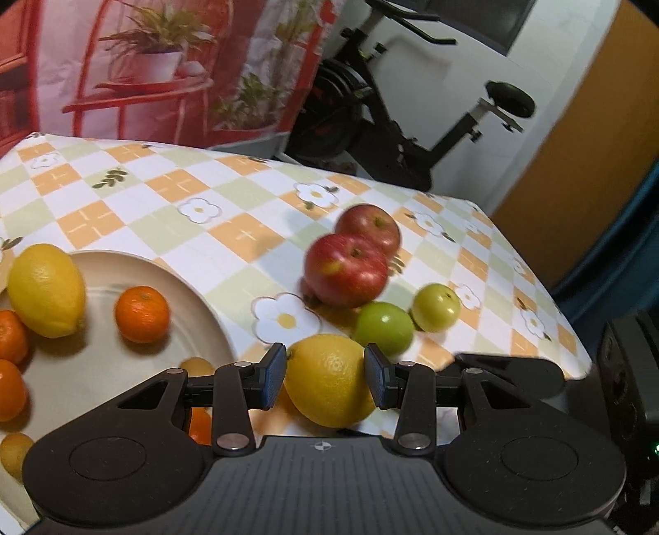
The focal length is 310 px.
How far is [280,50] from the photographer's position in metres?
0.829

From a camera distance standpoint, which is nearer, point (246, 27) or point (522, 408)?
point (522, 408)

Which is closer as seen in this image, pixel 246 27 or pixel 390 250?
pixel 390 250

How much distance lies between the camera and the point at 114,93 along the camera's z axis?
495 mm

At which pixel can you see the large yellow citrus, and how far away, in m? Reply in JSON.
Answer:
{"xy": [329, 381], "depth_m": 0.147}

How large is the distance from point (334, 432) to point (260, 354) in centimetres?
7.4

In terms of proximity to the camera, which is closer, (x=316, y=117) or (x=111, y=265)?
(x=111, y=265)

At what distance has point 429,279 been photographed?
342 mm

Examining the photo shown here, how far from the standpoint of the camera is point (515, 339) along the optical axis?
32.5cm

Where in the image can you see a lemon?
[45, 290]

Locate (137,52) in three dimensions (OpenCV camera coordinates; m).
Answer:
(-0.424, -0.516, 0.464)

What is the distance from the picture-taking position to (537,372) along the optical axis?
0.168 m

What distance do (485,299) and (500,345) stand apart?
7.2 cm

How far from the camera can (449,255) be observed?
0.400m

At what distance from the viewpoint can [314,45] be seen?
920 mm

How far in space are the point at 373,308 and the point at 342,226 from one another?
0.090 meters

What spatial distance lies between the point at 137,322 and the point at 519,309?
44.9 centimetres

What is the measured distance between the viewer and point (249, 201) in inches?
12.72

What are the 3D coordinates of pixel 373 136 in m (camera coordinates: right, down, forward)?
(0.214, -0.596, 1.188)
